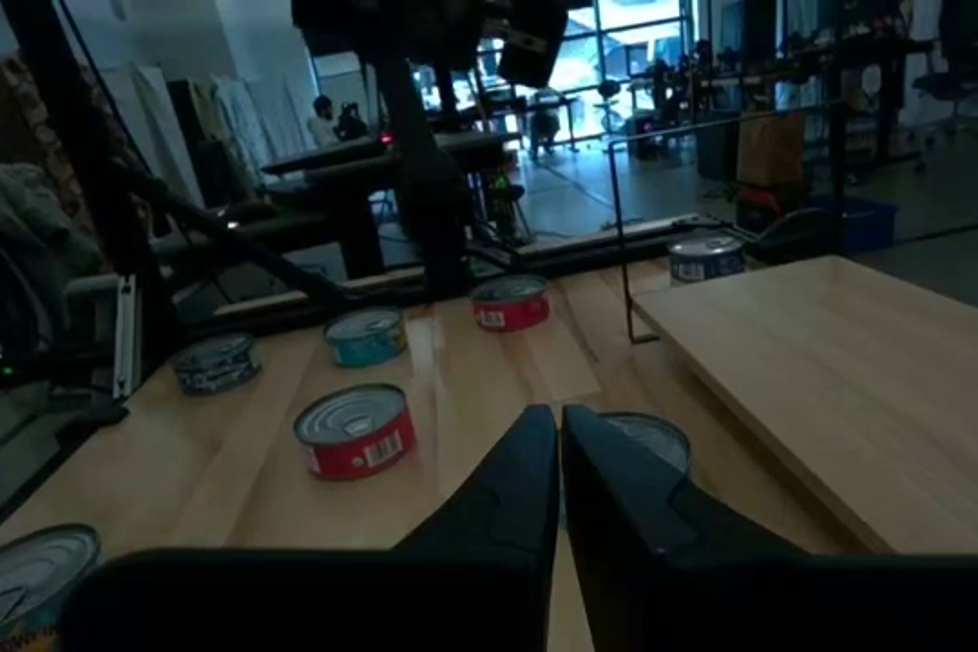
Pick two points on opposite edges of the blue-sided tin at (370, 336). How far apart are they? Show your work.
Actual size ~ 7.4 cm
Edge pixels: (331, 346), (403, 328)
Size in the image = sqrt((403 - 331)**2 + (346 - 328)**2) = 74 px
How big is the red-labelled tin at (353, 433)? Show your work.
Actual size ~ 7.5 cm
Edge pixels: (306, 449), (410, 414)
Size in the image = sqrt((410 - 306)**2 + (449 - 414)**2) = 110 px
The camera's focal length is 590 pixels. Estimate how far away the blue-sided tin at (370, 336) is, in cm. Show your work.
Distance from the camera = focal length * actual size / size in the image = 590 * 7.4 / 74 = 59.0 cm
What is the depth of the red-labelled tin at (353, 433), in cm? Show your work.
Distance from the camera = focal length * actual size / size in the image = 590 * 7.5 / 110 = 40.2 cm
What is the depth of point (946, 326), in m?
0.384
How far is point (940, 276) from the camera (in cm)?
255.1
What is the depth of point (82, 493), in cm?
46.1
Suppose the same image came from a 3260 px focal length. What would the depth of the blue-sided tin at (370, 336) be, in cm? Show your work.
Distance from the camera = focal length * actual size / size in the image = 3260 * 7.4 / 74 = 326.0 cm
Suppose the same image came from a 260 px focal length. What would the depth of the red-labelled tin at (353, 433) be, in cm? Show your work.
Distance from the camera = focal length * actual size / size in the image = 260 * 7.5 / 110 = 17.7 cm
